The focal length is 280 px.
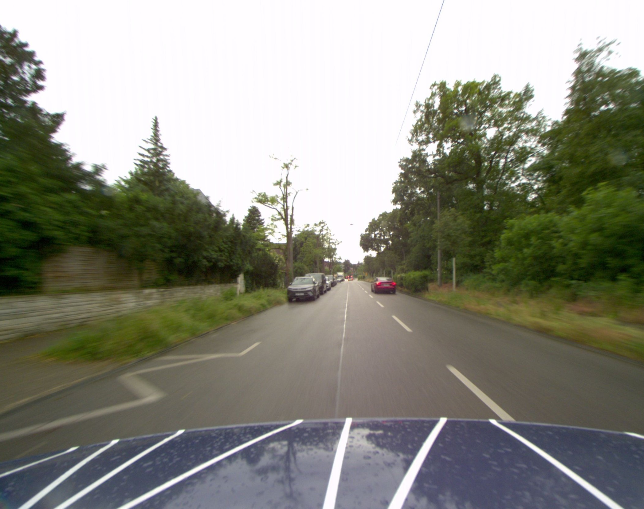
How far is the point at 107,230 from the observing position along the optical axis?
408 inches

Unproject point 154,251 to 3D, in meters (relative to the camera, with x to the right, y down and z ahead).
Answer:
(-6.40, -0.09, 11.47)

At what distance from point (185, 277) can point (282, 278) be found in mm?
20989

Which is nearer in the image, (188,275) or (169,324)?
(169,324)

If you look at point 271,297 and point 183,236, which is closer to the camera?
point 183,236

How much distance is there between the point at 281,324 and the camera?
1020cm

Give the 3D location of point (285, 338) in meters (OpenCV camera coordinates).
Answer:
(-1.03, 2.33, 7.76)

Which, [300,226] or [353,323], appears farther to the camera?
[300,226]

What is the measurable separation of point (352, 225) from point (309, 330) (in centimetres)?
2460

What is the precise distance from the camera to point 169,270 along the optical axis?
1433 centimetres

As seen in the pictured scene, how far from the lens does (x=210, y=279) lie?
60.6 ft

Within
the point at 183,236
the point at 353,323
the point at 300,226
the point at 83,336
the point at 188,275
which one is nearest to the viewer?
the point at 83,336

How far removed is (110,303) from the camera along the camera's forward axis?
10.6 m

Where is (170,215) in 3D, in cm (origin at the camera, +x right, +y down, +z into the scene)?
(-717, -181, 1427)

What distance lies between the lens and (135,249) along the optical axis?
448 inches

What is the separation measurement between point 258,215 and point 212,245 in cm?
4971

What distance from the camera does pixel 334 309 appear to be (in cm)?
1408

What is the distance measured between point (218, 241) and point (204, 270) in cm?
256

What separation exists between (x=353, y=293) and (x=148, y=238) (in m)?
16.5

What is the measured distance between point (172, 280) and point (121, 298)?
3147 millimetres

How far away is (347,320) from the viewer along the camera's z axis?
1023 centimetres

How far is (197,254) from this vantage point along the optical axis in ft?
47.1

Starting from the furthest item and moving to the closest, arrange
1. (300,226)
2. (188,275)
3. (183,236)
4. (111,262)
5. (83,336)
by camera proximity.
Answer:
(300,226), (188,275), (183,236), (111,262), (83,336)
